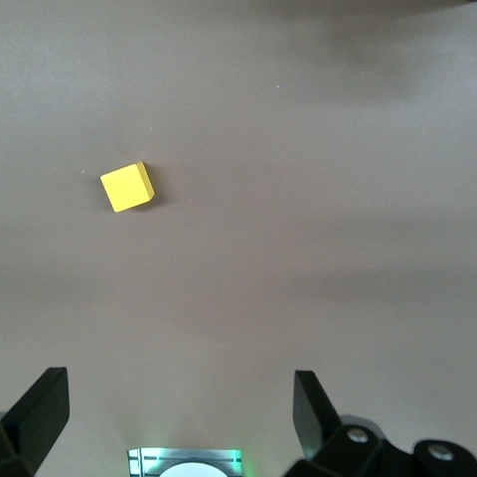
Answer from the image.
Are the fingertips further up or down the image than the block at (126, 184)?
down

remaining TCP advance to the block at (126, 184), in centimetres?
33.4 cm

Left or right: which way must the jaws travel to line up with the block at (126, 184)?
left

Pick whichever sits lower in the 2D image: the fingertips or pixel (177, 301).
the fingertips

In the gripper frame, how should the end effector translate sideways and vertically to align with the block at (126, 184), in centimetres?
left 9.1 cm, up 9.2 cm

